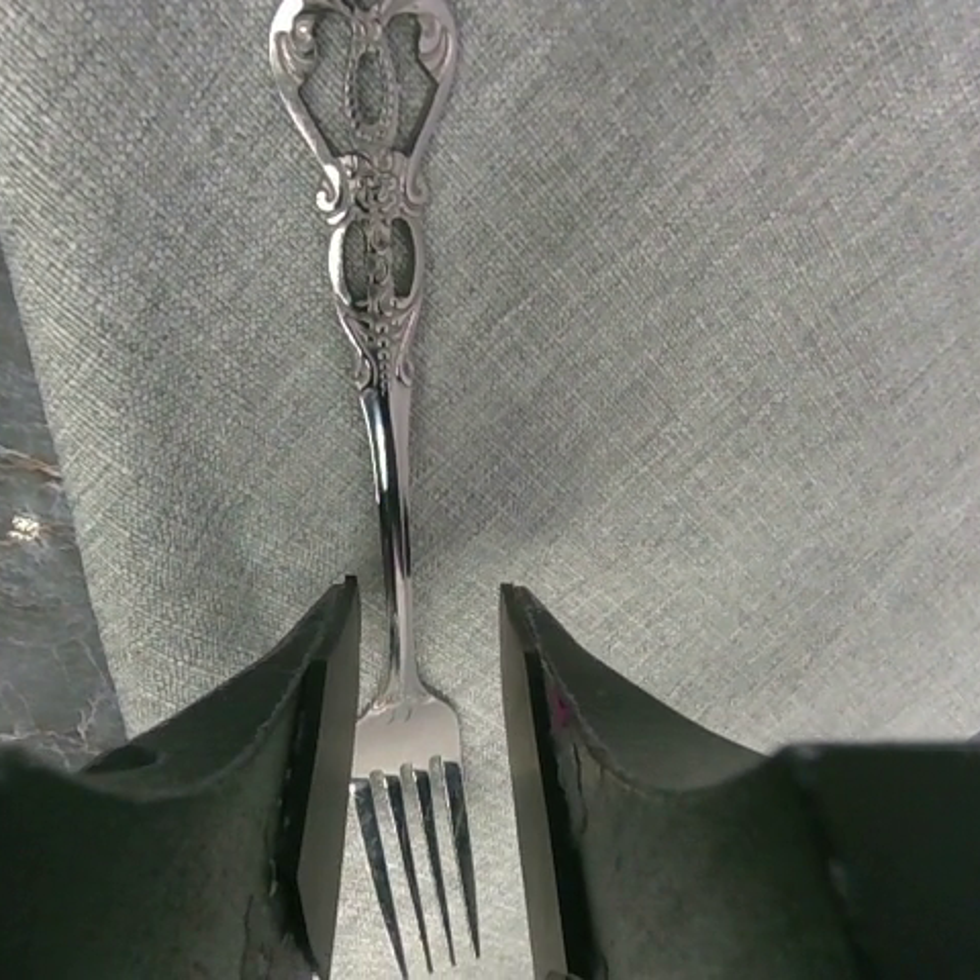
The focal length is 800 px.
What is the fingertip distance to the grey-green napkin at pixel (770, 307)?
8.6 cm
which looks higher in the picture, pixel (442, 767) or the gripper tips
the gripper tips
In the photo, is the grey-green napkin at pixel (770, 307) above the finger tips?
yes
